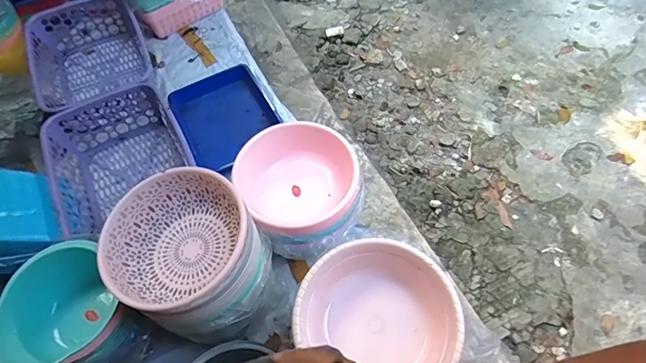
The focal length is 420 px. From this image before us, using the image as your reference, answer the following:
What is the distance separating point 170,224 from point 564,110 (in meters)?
1.59

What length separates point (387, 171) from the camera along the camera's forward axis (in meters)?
1.59

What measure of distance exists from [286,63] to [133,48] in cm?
69.0

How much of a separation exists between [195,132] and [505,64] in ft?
4.55

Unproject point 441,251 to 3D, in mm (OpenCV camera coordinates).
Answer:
(397, 235, 1409)

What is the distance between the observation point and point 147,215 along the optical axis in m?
0.76

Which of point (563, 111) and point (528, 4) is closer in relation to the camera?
point (563, 111)

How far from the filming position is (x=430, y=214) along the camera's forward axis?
1.50 m

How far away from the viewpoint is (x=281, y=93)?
1.79 metres

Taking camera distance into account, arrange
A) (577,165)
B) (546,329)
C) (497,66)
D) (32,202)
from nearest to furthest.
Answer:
(32,202) → (546,329) → (577,165) → (497,66)

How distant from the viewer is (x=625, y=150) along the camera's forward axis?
5.145 ft

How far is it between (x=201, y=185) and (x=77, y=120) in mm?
587

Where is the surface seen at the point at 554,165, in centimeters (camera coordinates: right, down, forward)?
(86.3, -6.0, 156.4)

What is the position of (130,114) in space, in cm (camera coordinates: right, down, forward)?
(-53.5, -18.6, 116.5)

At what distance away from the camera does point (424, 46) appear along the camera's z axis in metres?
1.93

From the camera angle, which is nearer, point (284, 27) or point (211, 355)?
point (211, 355)

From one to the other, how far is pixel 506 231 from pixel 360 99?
79.6 centimetres

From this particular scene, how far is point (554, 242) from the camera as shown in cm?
141.7

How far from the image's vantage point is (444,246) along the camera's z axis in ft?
4.65

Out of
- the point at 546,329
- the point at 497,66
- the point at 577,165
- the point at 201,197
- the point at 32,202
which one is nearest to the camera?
the point at 201,197

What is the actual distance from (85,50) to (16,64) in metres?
0.21

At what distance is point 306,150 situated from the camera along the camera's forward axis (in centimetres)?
91.7

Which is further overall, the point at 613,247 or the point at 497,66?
the point at 497,66
